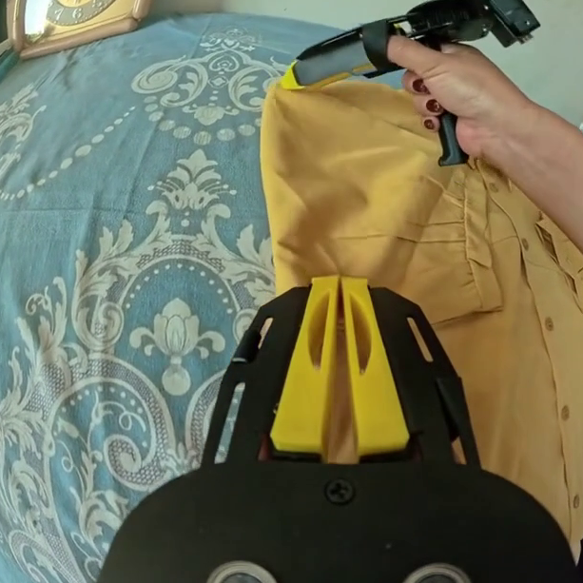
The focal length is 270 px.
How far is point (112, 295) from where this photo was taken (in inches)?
7.49

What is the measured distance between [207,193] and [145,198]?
5.9 cm

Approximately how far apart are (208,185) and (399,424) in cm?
24.7

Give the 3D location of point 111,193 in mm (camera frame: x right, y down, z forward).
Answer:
(-178, -92, 221)

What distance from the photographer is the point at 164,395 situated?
0.559 ft

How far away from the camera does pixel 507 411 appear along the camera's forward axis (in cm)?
18.2

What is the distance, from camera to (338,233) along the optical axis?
0.23 metres

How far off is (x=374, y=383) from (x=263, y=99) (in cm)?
36.5

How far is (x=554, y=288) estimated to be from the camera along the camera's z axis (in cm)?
25.7

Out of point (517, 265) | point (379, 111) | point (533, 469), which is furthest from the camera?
point (379, 111)

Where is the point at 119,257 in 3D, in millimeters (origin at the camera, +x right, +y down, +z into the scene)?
(-146, -28, 202)

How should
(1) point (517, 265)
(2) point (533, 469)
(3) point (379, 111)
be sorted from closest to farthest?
(2) point (533, 469) < (1) point (517, 265) < (3) point (379, 111)

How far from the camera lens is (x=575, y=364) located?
0.22 metres

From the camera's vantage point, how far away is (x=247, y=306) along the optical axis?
203 mm

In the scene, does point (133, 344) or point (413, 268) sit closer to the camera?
point (133, 344)

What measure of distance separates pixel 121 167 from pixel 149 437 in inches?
9.76

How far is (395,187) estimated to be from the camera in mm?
249

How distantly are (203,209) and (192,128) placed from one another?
12.1 cm

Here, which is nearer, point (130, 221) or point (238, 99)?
point (130, 221)

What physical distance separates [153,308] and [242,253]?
0.08m

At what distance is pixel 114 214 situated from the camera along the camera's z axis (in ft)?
0.70

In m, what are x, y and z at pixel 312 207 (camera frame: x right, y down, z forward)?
(0.017, -0.074, 0.229)

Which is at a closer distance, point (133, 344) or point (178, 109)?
point (133, 344)
